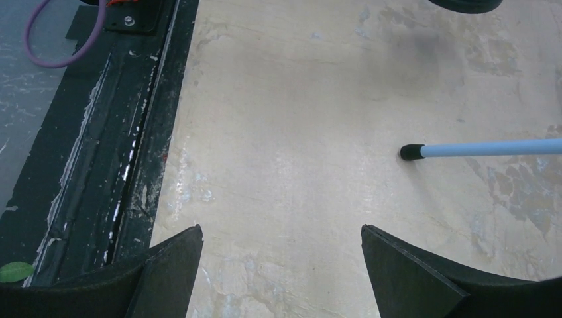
Work out whether the point at <482, 30> or the point at <261, 78> is the more distant one.
=> the point at <482, 30>
Camera distance of the point at <485, 159> (centimeters)? A rough figure will do.
=> 36 cm
What's the range from the camera to the point at <360, 53> (centimeters)? A rough figure will do.
=> 42 cm
how far the point at <485, 159> from the point at <382, 153>
Use centimeters. A rough figure will do.
=> 13 cm
Can you measure the point at <360, 53> to the point at <69, 26> (centimeters)? A rough figure will do.
=> 41 cm
